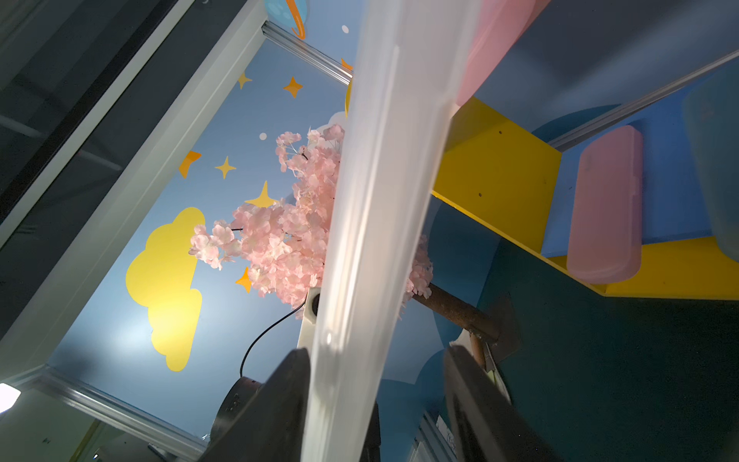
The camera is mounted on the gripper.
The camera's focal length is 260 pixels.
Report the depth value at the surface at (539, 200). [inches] around 17.6 in
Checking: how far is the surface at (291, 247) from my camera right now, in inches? around 17.1 in
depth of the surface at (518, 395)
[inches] around 20.0 in
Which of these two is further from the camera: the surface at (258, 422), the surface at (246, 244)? the surface at (246, 244)
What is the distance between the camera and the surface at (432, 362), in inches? around 30.5 in
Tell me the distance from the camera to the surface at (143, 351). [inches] around 26.4 in
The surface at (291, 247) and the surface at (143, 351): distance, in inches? around 23.0 in
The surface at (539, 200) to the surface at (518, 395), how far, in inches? around 14.1 in
